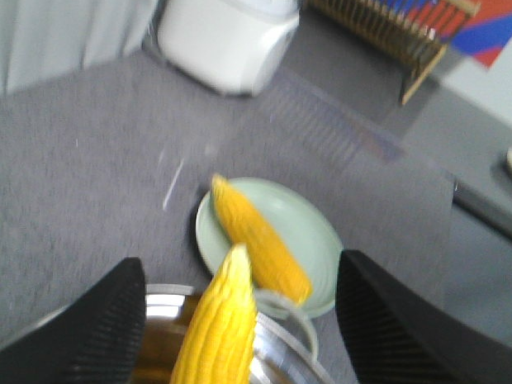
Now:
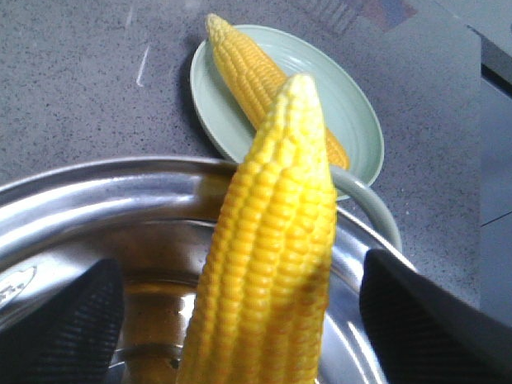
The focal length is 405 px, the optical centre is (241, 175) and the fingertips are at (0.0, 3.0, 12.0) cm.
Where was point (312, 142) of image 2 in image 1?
[239, 286]
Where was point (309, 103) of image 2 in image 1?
[239, 264]
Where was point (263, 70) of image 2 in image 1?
[249, 218]
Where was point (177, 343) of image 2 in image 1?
out of view
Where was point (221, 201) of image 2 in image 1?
[191, 318]
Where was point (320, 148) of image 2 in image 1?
[244, 289]
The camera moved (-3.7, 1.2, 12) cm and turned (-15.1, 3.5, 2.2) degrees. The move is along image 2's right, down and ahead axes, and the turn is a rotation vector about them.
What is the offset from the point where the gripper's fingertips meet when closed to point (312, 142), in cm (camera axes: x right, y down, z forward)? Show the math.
Same point in image 1: (239, 286)
Lens distortion: small
Corrected for the turn = (239, 286) rotated by (15.1, -3.5, -2.2) degrees = (217, 177)
Disparity in x = 217 - 312 = -95 px
Pixels from centre = 217 - 241 = -24 px
Depth = (focal length * move right - pixels from centre * move ahead) / disparity = (405 * (-3.7) - (-24) * 12) / (-95) = (-1498.5 - (-288)) / (-95) = -1210.5 / (-95) = 12.7 cm
Right of the camera = (x - centre x) * depth / focal length = (312 - 241) * 12.7 / 405 = 2.2 cm
Down from the camera = (y - centre y) * depth / focal length = (142 - 175) * 12.7 / 405 = -1.0 cm
Offset = (right, down, depth) - fingertips = (2.2, -1.0, 12.7) - (0.0, 3.0, 12.0) = (2.2, -4.0, 0.7) cm
Is that point where the fingertips would close? no
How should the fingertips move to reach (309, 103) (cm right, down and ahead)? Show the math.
Same point in image 1: (239, 264)
Lens distortion: small
Corrected for the turn = (239, 264) rotated by (15.1, -3.5, -2.2) degrees = (216, 156)
Disparity in x = 216 - 309 = -93 px
Pixels from centre = 216 - 241 = -25 px
Depth = (focal length * move right - pixels from centre * move ahead) / disparity = (405 * (-3.7) - (-25) * 12) / (-93) = (-1498.5 - (-300)) / (-93) = -1198.5 / (-93) = 12.9 cm
Right of the camera = (x - centre x) * depth / focal length = (309 - 241) * 12.9 / 405 = 2.2 cm
Down from the camera = (y - centre y) * depth / focal length = (103 - 175) * 12.9 / 405 = -2.3 cm
Offset = (right, down, depth) - fingertips = (2.2, -2.3, 12.9) - (0.0, 3.0, 12.0) = (2.2, -5.3, 0.9) cm
Is that point where the fingertips would close? no
